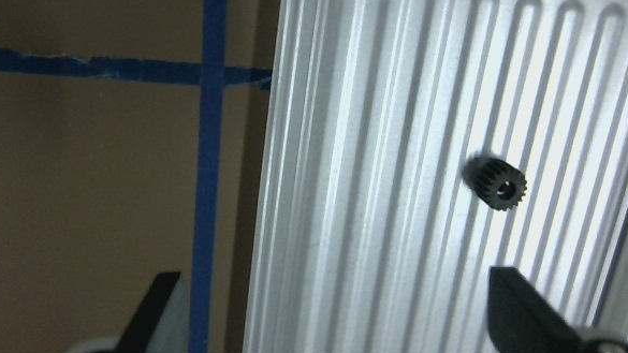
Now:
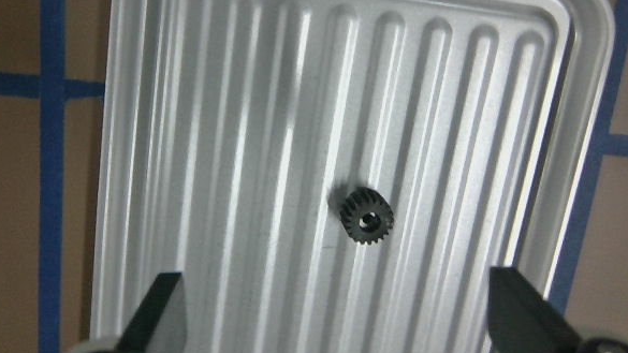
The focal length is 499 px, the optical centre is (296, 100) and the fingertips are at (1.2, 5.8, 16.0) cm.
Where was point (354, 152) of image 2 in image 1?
[489, 127]
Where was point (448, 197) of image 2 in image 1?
[569, 169]
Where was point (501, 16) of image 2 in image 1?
out of view
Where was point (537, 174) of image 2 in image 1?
out of view
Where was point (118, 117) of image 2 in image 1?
[281, 100]
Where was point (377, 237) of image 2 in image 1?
[512, 204]
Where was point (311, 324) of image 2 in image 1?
[441, 286]
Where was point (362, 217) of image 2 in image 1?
[499, 185]
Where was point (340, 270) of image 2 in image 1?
[470, 236]
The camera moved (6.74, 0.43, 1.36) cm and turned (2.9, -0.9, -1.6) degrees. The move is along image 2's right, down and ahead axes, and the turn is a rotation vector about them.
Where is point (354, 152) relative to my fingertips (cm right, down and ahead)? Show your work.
In image 1: (489, 127)
Lens distortion: small
Without the rotation = (489, 127) rotated by (-2.9, 0.9, 1.6) degrees = (498, 158)
Disparity in x = 498 - 354 = 144 px
Pixels from centre = 498 - 296 = 202 px
Depth = (focal length × move right - pixels from centre × move ahead) / disparity = (499 × 6.74 - 202 × 1.36) / 144 = (3363.26 - 274.72) / 144 = 3088.54 / 144 = 21.4 cm
Right of the camera = (x - centre x) × depth / focal length = (354 - 296) × 21.4 / 499 = 2.5 cm
Down from the camera = (y - centre y) × depth / focal length = (152 - 100) × 21.4 / 499 = 2.2 cm
From the fingertips = (right, down, depth) - fingertips = (2.5, 2.2, 21.4) - (1.2, 5.8, 16.0) = (1.3, -3.6, 5.4) cm
Would the fingertips close on that exact spot? no
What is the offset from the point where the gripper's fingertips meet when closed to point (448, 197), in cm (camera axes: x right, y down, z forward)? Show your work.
In image 1: (569, 169)
Lens distortion: small
Without the rotation = (569, 169) rotated by (-2.9, 0.9, 1.6) degrees = (579, 204)
Disparity in x = 579 - 448 = 131 px
Pixels from centre = 579 - 296 = 283 px
Depth = (focal length × move right - pixels from centre × move ahead) / disparity = (499 × 6.74 - 283 × 1.36) / 131 = (3363.26 - 384.88) / 131 = 2978.38 / 131 = 22.7 cm
Right of the camera = (x - centre x) × depth / focal length = (448 - 296) × 22.7 / 499 = 6.9 cm
Down from the camera = (y - centre y) × depth / focal length = (197 - 100) × 22.7 / 499 = 4.4 cm
From the fingertips = (right, down, depth) - fingertips = (6.9, 4.4, 22.7) - (1.2, 5.8, 16.0) = (5.7, -1.4, 6.7) cm
Would the fingertips close on that exact spot? no
